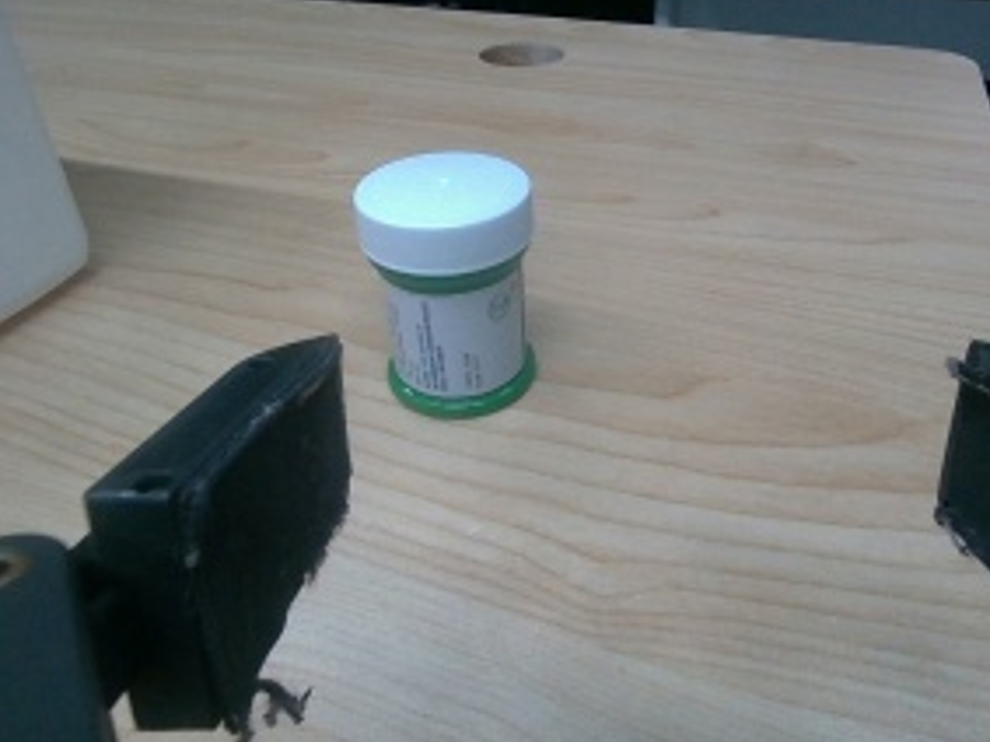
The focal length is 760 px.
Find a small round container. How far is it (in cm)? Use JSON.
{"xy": [442, 211], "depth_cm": 16.3}
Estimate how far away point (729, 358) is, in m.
0.21
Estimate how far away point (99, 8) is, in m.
0.53
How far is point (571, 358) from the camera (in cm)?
21.0
